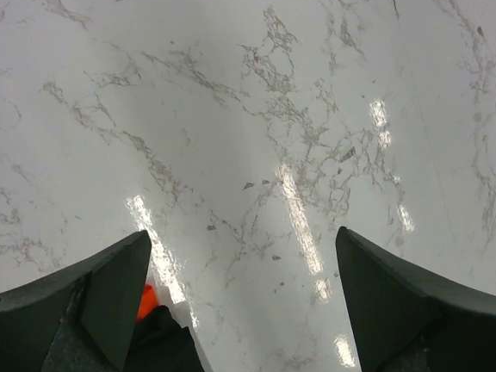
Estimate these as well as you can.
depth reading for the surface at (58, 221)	33.7 cm
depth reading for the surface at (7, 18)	31.3 cm
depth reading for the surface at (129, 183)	35.1 cm
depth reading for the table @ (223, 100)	36.6 cm
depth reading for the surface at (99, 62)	33.4 cm
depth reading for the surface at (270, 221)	39.0 cm
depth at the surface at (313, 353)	41.8 cm
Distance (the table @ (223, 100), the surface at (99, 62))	12.8 cm
